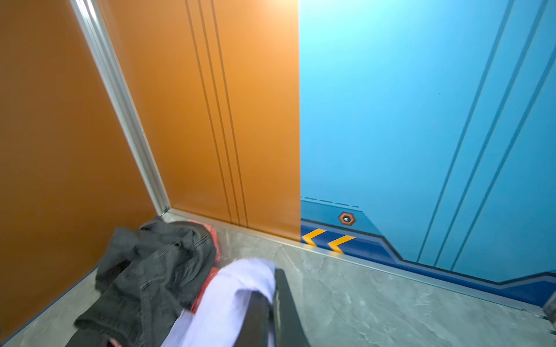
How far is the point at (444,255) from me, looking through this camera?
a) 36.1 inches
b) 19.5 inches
b) 19.5 inches
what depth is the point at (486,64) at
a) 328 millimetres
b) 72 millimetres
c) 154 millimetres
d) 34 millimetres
a) 328 millimetres
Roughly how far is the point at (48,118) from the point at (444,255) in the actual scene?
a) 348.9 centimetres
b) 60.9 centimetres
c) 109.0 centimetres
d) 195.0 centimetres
c) 109.0 centimetres
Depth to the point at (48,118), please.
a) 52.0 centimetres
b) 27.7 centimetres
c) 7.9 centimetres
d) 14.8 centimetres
a) 52.0 centimetres
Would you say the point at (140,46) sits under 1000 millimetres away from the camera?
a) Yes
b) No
a) Yes
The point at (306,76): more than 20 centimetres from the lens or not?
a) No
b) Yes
b) Yes
